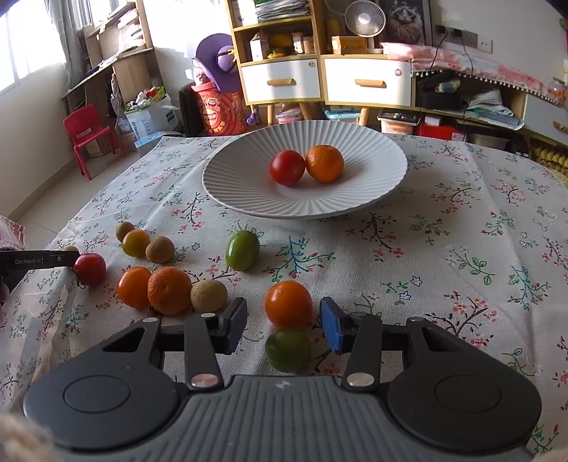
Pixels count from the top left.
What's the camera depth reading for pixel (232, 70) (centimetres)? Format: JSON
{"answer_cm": 108.0}
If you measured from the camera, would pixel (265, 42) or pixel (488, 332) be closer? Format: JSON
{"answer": "pixel (488, 332)"}
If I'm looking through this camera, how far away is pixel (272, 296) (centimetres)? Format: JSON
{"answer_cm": 15.5}
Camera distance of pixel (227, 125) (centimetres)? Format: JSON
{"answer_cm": 130.0}
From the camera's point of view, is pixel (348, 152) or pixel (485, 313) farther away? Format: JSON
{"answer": "pixel (348, 152)"}
